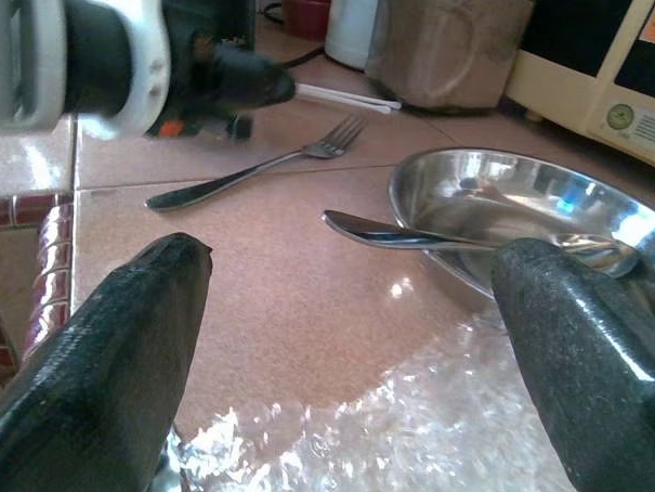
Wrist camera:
Prompt: Compute the depth of the point at <601, 334> in camera coordinates. Give it in mm. Return JSON.
Response: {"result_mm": 63}

Prompt: What distance is the steel fork at <259, 170> from the camera at in mm? Return JSON.
Response: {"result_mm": 283}

Prompt: I want to know how far the spoon at <442, 240> is from the camera. Give it in mm. Return JSON.
Response: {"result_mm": 191}

Prompt: How far away does the point at <16, 7> sit from the point where this was shot in mm? Return JSON.
Response: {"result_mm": 138}

Prompt: How far is the steel fork at <259, 170> to the point at <104, 37> in mm? Return JSON.
Response: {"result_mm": 134}

Prompt: Tell me the distance between the camera and the point at <479, 5>. Give it in mm. Return JSON.
Response: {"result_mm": 346}

